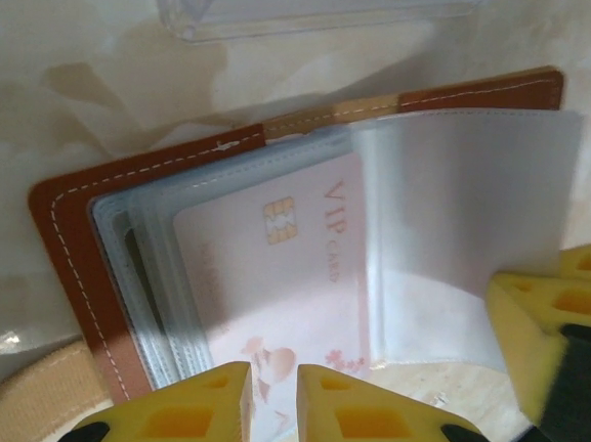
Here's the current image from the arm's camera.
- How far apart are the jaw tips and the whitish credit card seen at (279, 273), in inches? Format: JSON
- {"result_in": 1.1}
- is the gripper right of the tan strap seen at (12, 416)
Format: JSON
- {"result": true}
